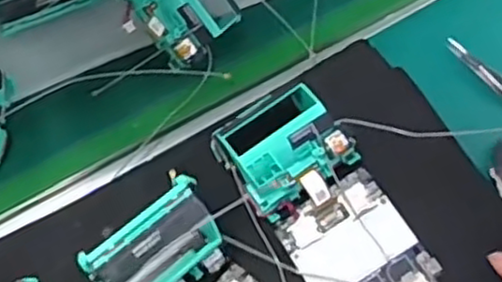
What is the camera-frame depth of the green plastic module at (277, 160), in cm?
40.9
